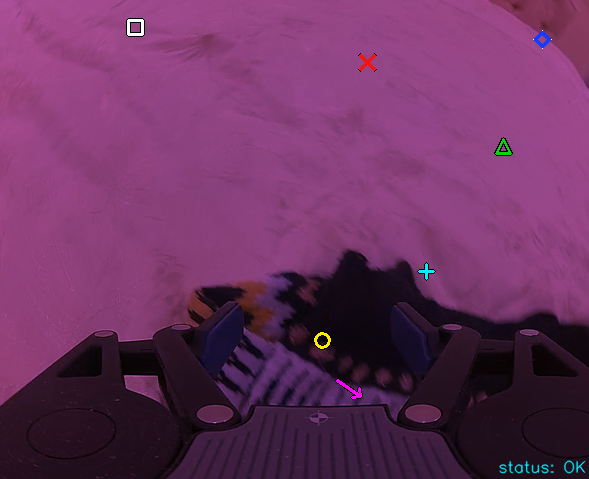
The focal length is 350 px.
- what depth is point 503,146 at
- 17in
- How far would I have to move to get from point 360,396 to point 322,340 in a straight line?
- 2in
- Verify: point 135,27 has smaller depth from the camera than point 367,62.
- yes
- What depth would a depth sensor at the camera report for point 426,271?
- 11in
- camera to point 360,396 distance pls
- 8in
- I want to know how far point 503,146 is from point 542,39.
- 40in
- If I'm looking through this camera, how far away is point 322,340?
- 9in
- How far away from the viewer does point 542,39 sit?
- 37in
